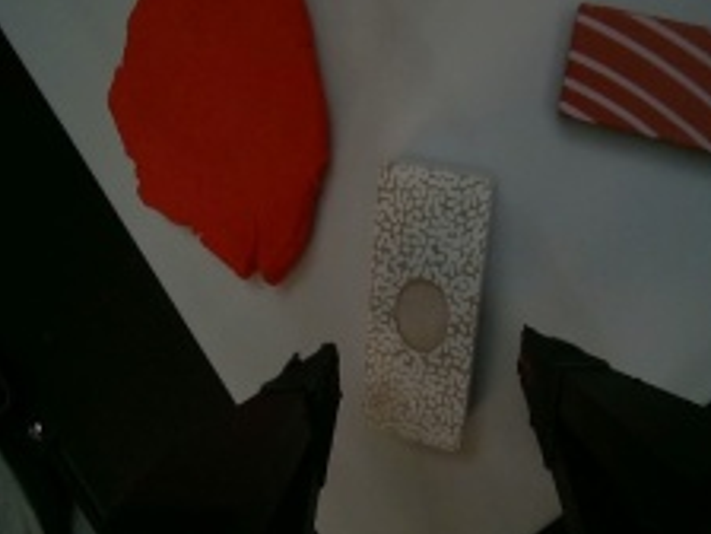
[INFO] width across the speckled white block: 3.6 cm
